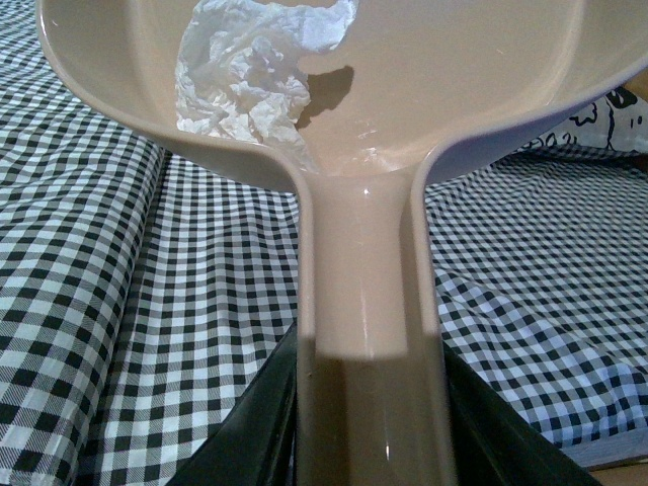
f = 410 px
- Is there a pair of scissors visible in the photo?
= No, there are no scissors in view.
- depth from camera for the pale pink dustpan at pixel 456,71
Measure in inches.
= 6.6
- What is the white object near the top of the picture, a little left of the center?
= A crumpled piece of tissue or thin paper
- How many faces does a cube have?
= A cube has six faces.
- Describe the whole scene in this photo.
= A glossy beige-pink dustpan with a crumpled white tissue in it is held up close to the camera, with its handle running down the middle of the picture. Behind it is a large spread of black and white checkered fabric. Part of a white item with black markings shows at the upper right.
